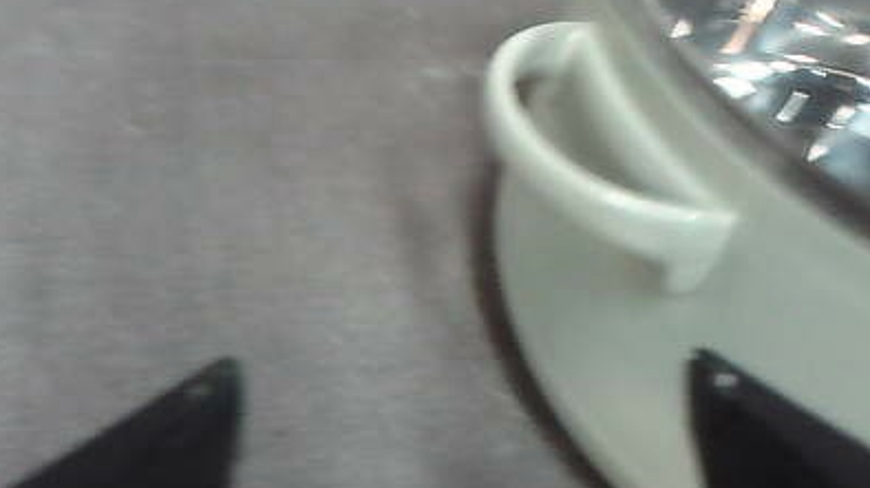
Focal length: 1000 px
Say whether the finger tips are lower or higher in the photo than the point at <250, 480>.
higher
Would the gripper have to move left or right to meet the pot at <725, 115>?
right
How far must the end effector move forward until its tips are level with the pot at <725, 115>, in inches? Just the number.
3.3
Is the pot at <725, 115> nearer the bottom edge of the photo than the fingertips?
no
